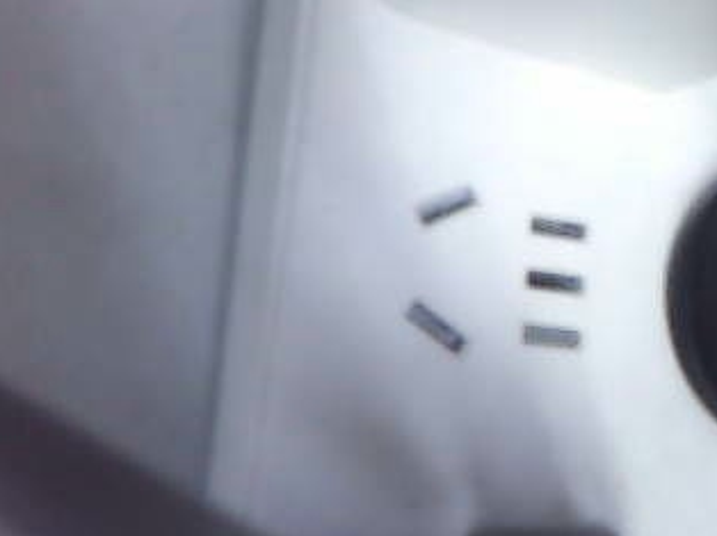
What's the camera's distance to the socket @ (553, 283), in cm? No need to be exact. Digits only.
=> 11
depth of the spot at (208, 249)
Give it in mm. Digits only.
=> 124
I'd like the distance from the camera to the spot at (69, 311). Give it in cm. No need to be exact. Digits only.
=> 12
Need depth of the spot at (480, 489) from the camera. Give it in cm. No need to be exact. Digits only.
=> 11
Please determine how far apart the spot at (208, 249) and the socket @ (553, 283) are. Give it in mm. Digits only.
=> 40
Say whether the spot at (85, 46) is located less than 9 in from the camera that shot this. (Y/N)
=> Y
